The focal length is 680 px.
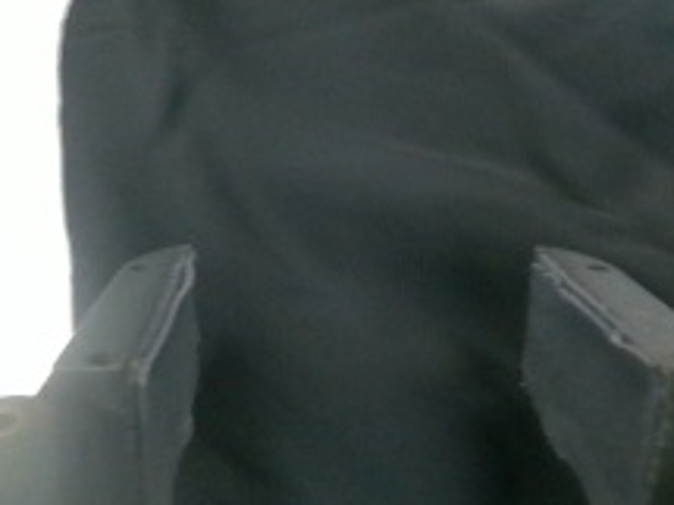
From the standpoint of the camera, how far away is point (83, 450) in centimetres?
6.7

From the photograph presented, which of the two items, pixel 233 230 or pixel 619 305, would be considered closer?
pixel 619 305

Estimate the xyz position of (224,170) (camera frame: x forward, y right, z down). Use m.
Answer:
(0.189, -0.032, -0.023)

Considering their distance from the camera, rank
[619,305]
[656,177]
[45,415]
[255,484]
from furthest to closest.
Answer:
[656,177], [255,484], [619,305], [45,415]

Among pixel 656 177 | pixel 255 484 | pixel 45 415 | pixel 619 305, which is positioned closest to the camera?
pixel 45 415

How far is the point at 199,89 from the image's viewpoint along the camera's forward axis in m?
0.207

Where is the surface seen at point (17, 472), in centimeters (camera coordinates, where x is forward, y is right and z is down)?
(5.9, -2.8, 2.0)

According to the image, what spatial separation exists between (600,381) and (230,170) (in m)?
0.126

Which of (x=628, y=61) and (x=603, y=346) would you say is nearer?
(x=603, y=346)

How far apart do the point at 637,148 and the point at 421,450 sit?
4.24 inches

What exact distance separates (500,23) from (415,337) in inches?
4.42

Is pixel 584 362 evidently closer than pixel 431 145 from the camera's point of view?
Yes

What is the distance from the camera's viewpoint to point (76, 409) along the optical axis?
6.8 cm

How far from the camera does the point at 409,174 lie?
0.613 feet

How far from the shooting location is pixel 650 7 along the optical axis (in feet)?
0.697

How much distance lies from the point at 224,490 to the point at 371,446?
31mm

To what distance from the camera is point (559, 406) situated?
9.7 cm

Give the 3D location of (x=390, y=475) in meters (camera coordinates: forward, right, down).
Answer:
(0.137, 0.011, 0.045)

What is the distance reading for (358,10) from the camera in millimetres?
225

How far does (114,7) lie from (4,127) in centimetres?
6.0

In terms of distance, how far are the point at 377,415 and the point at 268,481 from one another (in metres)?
0.027

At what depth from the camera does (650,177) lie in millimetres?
187

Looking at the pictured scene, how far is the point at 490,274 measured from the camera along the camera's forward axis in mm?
169
